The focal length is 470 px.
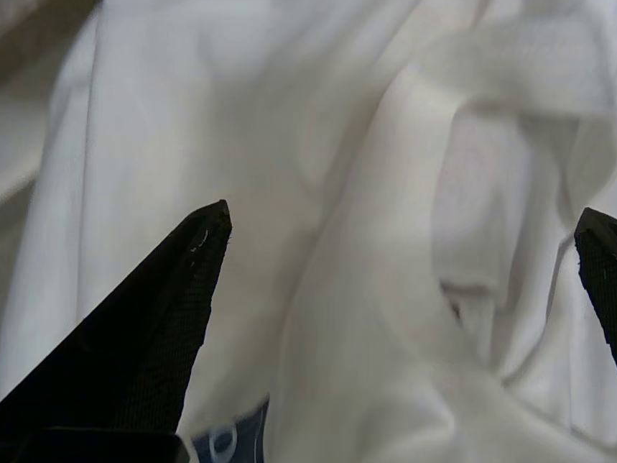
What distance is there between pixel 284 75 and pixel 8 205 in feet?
1.735

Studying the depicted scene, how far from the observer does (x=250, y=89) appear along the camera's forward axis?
17.5cm

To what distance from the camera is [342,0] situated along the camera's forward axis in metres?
0.173

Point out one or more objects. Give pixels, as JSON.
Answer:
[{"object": "crumpled white garment", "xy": [404, 211]}]

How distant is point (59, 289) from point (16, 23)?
22.1 cm

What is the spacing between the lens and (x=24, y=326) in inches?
7.93

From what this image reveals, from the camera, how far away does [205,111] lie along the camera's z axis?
0.587ft

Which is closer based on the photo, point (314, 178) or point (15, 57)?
point (314, 178)

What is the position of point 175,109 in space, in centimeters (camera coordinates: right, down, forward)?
(-4.9, -4.5, 18.2)

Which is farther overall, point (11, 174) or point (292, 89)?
point (11, 174)

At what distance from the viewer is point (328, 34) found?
0.172m

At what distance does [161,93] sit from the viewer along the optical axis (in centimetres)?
18.3

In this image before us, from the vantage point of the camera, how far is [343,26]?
172 mm

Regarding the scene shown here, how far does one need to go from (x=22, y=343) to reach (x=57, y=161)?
0.075 metres

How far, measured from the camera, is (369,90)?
17.3cm

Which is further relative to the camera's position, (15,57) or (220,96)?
(15,57)

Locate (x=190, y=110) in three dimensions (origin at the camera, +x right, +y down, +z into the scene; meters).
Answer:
(-0.043, -0.045, 0.180)

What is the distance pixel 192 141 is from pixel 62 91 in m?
0.058
